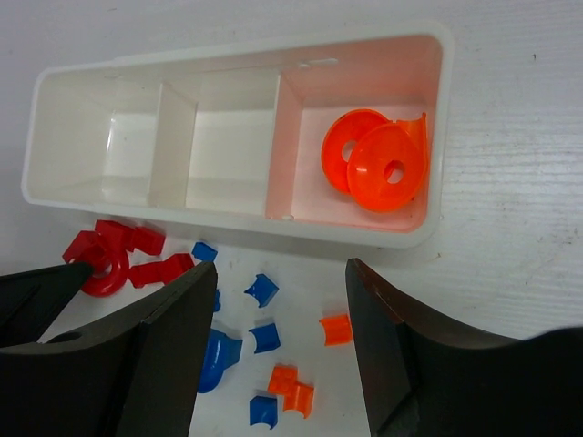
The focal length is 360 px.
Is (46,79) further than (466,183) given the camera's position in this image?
Yes

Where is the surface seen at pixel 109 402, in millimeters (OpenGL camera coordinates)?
(-33, -33, -64)

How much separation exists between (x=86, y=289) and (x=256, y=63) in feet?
0.749

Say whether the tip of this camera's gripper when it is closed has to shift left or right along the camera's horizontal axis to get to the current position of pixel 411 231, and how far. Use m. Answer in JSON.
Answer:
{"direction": "right", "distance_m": 0.054}

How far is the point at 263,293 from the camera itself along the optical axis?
9.29 inches

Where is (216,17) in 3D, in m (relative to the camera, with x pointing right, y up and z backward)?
(-0.059, 0.156, -0.273)

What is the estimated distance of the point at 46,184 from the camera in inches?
10.55

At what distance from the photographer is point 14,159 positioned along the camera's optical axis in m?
0.364

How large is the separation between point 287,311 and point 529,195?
154 mm

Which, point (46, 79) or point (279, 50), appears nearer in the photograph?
point (279, 50)

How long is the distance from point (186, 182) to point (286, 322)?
12.7 centimetres

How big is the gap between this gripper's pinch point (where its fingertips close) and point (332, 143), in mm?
87

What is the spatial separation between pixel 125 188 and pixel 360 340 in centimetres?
25.1

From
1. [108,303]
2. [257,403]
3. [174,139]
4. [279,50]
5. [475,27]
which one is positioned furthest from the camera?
[108,303]

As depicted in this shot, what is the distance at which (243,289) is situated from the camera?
0.815 feet

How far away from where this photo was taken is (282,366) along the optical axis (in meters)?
0.233

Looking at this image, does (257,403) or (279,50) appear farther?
(257,403)

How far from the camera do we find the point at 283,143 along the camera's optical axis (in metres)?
0.216

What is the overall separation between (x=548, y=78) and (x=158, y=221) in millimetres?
269

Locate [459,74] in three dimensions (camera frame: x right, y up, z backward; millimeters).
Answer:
(94, 83, -202)

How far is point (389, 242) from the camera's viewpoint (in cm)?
15.2

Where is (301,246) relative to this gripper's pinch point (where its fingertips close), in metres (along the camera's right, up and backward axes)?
(0.011, 0.003, -0.084)

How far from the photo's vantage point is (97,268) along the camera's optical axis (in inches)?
11.40

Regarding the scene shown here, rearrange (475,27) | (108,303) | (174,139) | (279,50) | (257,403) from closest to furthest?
(279,50) < (475,27) < (257,403) < (174,139) < (108,303)

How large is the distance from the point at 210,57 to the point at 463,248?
0.173 metres

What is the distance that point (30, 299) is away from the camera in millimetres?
248

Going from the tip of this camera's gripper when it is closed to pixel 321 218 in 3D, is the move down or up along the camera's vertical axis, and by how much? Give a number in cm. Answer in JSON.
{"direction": "up", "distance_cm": 2.1}
